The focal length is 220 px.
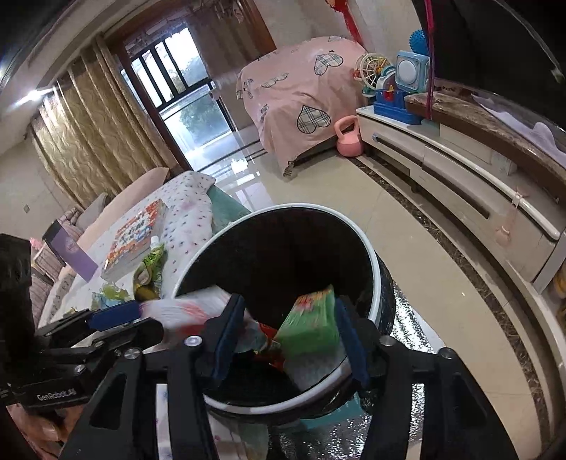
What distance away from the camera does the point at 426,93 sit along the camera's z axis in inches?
22.32

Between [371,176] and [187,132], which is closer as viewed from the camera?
[371,176]

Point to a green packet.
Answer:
(313, 324)

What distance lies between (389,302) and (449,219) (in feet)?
2.692

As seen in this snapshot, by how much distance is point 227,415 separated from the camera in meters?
0.111

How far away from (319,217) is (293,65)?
5.022 feet

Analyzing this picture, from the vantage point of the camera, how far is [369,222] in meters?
0.858

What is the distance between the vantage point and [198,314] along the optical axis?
0.144 meters

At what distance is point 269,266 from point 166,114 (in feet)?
12.410

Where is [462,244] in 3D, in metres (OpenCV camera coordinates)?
(0.644, 0.004, 0.609)

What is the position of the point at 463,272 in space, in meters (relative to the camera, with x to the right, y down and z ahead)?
(0.588, 0.099, 0.547)

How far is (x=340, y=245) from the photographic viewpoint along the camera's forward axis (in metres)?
0.203

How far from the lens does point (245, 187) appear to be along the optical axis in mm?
1494

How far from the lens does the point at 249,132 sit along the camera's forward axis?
9.017 feet

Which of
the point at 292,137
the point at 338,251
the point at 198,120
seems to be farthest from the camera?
the point at 198,120

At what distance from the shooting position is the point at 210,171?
2146mm

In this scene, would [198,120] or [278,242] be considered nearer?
[278,242]

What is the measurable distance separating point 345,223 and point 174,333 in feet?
0.525
